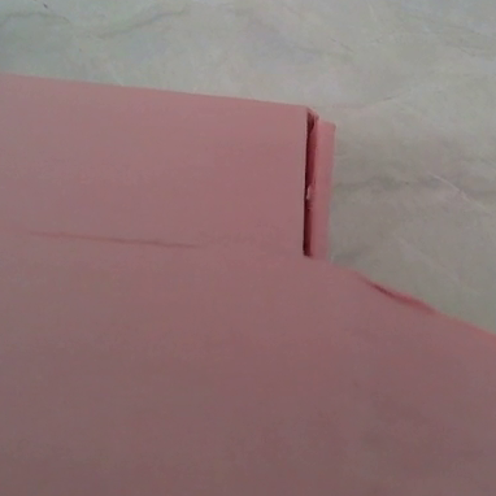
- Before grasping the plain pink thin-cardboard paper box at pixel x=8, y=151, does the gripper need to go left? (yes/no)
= Yes
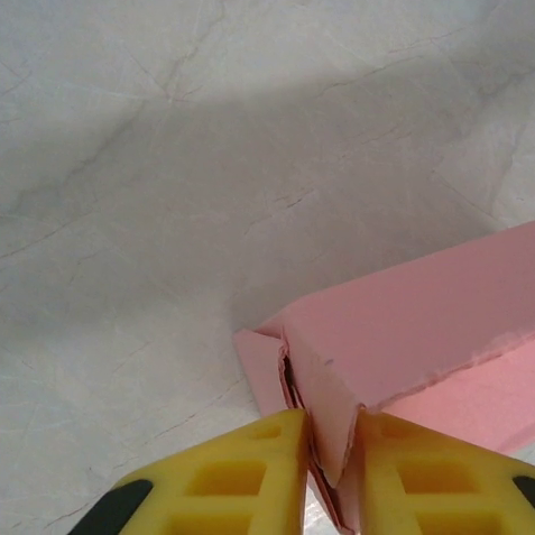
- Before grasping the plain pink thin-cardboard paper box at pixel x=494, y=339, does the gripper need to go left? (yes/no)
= No
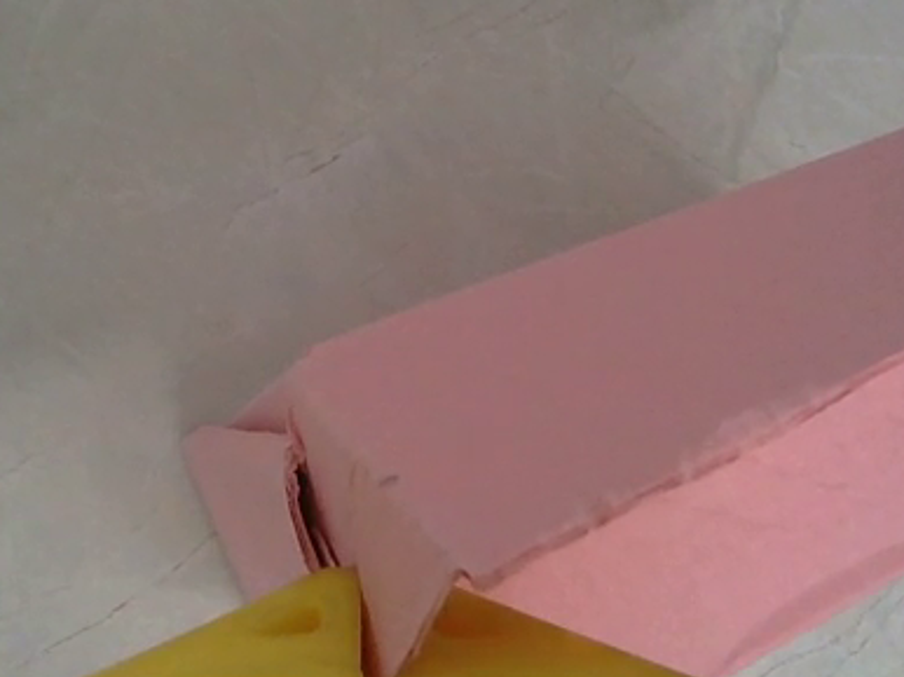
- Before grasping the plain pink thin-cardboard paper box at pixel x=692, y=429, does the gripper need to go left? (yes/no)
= No
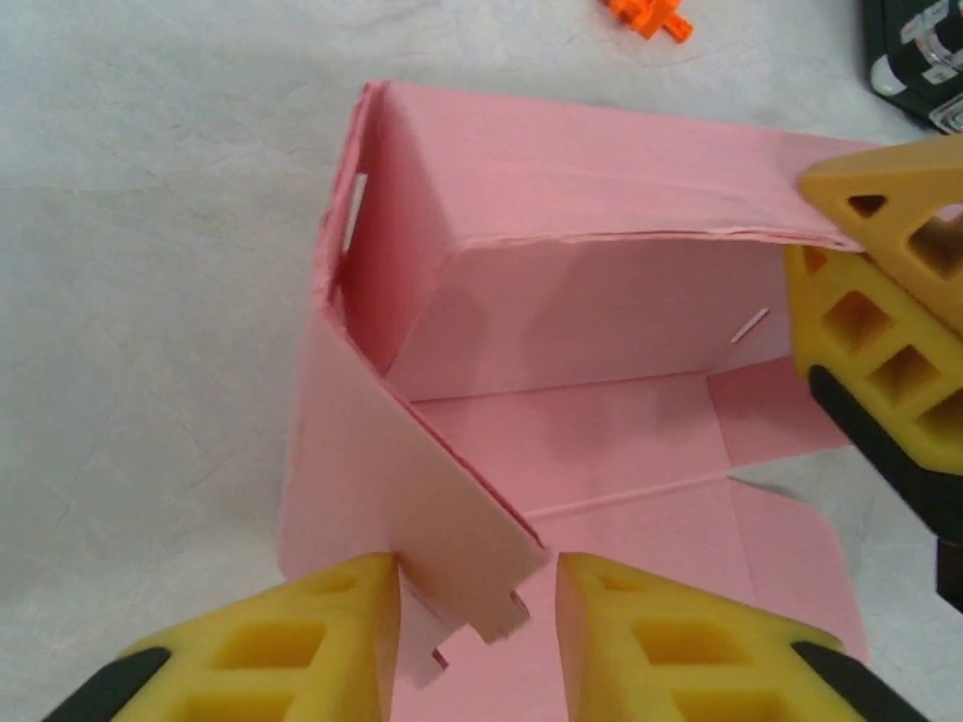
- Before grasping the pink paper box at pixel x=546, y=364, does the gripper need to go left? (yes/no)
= No
